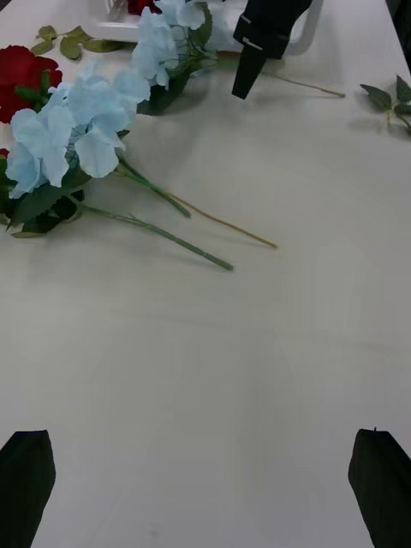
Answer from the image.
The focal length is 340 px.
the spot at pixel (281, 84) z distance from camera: 514 mm
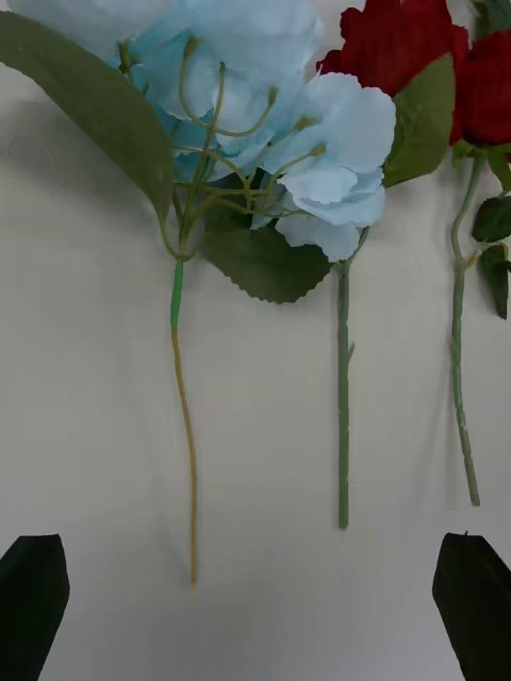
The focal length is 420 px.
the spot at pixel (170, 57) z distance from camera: 166 mm
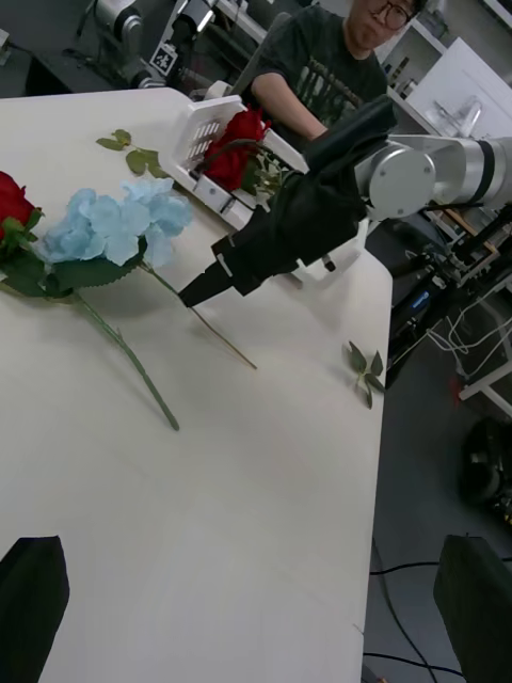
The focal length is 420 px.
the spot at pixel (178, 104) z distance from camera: 958 mm
